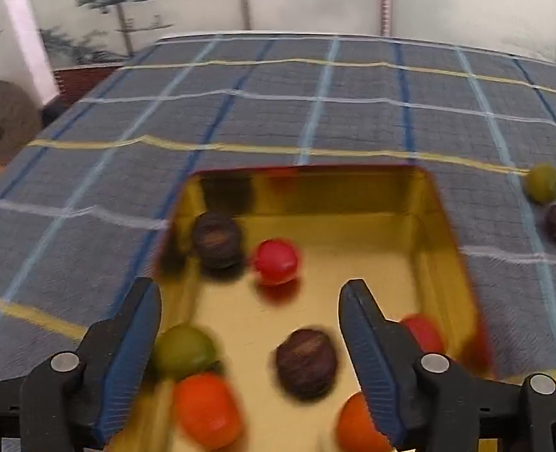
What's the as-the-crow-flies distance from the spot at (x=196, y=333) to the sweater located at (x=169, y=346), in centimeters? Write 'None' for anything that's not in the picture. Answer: None
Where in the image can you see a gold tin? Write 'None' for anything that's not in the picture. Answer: (x=446, y=224)
